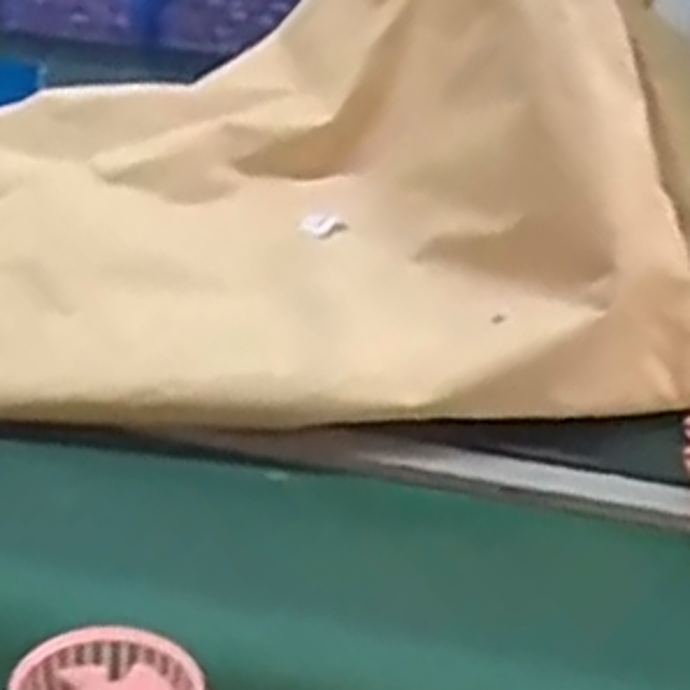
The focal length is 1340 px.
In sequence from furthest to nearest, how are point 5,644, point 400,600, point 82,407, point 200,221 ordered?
point 200,221
point 82,407
point 400,600
point 5,644

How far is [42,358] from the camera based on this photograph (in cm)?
93.2

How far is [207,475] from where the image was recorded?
0.872 m

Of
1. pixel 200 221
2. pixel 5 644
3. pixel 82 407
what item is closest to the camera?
pixel 5 644

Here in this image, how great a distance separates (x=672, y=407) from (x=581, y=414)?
8.0cm

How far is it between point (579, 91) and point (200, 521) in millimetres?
399

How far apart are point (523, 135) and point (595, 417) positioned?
0.201 metres

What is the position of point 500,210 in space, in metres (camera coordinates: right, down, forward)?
(0.108, -0.094, 0.940)

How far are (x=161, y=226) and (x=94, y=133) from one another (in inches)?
4.69

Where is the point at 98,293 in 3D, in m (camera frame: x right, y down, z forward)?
(-0.182, -0.038, 0.983)

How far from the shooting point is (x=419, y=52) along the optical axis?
3.432 feet

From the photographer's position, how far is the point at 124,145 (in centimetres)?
107.9

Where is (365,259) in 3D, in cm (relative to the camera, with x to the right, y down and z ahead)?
(1.5, -6.3, 97.7)

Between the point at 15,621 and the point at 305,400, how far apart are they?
0.844 feet

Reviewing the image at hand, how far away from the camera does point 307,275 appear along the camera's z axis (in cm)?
97.6

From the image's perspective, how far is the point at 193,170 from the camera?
106.2 cm

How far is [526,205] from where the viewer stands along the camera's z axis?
92.9 cm

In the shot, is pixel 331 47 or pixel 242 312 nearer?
pixel 242 312

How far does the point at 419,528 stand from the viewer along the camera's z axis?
852 millimetres

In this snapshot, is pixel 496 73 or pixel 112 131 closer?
pixel 496 73

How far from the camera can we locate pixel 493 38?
976 mm

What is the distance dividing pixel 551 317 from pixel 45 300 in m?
0.364

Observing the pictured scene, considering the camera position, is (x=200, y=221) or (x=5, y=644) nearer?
(x=5, y=644)
